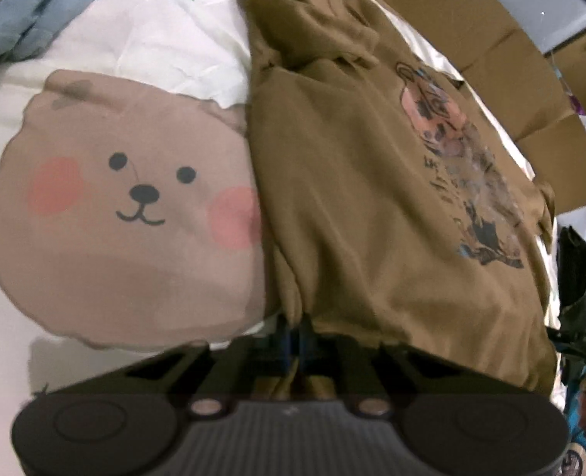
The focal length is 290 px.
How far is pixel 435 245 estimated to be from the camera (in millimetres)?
176

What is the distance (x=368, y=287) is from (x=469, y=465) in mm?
121

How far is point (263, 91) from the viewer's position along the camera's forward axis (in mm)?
180

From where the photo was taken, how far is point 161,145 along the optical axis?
148mm

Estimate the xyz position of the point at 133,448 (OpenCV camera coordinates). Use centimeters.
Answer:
(-3.1, 4.0, 3.9)

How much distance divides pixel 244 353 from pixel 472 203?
23.4cm

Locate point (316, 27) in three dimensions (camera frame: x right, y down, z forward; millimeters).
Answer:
(18, -161, 181)

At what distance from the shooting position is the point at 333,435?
1.88 inches

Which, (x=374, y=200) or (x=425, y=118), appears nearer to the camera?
(x=374, y=200)

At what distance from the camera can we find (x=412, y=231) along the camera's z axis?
0.175 m

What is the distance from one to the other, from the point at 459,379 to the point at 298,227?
0.112 metres

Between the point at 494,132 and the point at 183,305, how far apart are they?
457 mm

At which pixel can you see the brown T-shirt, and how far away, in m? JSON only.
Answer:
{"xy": [371, 199], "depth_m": 0.177}

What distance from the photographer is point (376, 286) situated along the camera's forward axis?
156 millimetres

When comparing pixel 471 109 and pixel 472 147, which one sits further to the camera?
pixel 471 109

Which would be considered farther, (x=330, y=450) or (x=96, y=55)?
(x=96, y=55)

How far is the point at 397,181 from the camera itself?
17.9cm

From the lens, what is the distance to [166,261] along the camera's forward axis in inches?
5.29
